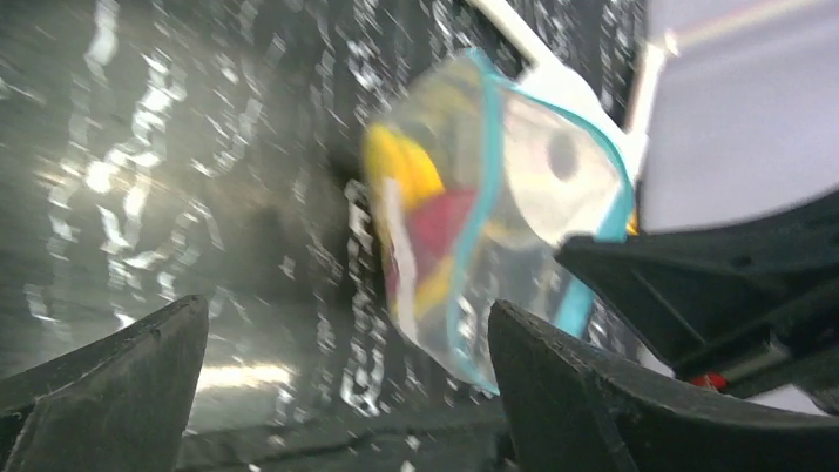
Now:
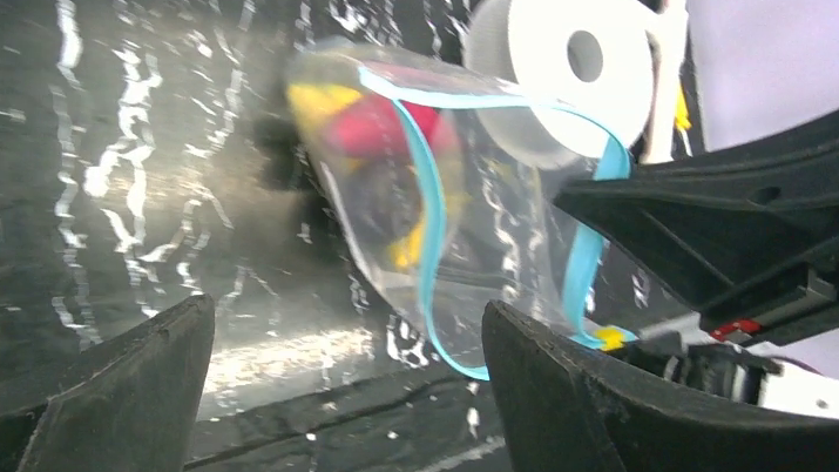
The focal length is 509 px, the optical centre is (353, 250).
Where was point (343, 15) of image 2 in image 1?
[359, 71]
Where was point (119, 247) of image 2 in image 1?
[105, 245]
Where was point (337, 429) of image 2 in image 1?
[280, 464]
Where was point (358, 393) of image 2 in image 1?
[306, 432]
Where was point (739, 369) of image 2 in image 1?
hidden
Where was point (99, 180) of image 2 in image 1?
[102, 177]
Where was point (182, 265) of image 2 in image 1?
[164, 276]
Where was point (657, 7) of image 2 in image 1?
[624, 128]
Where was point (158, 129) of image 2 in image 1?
[171, 140]
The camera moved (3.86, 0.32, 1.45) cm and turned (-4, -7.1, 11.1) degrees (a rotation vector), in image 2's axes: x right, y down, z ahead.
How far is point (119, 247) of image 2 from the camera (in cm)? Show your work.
Match in image 1: (105, 245)
Lens distortion: small
With the camera's turn undone = (105, 245) rotated by (4, 7.1, -11.1) degrees = (179, 250)
Parallax in x = 179 - 119 = 60 px
Pixels from centre = 179 - 353 = -174 px
Depth = (focal length * move right - pixels from centre * move ahead) / parallax = (509 * 3.86 - (-174) * 1.45) / 60 = (1964.74 - (-252.3)) / 60 = 2217.04 / 60 = 37.0 cm
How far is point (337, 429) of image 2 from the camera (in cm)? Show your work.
Match in image 1: (280, 464)
Lens distortion: small
With the camera's turn undone = (280, 464) rotated by (4, 7.1, -11.1) degrees = (382, 426)
Parallax in x = 382 - 337 = 45 px
Pixels from centre = 382 - 353 = 29 px
Depth = (focal length * move right - pixels from centre * move ahead) / parallax = (509 * 3.86 - 29 * 1.45) / 45 = (1964.74 - 42.05) / 45 = 1922.69 / 45 = 42.7 cm
